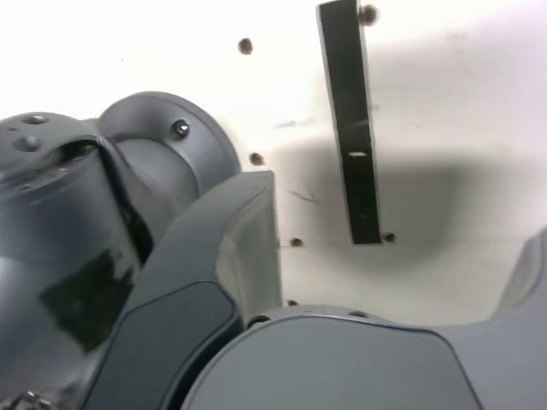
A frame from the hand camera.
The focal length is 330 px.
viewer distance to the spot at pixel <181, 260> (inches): 3.1
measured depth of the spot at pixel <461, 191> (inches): 7.7
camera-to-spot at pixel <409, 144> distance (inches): 7.4
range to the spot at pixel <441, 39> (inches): 6.2
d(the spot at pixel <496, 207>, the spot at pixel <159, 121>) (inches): 8.1
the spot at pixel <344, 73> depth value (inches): 6.9
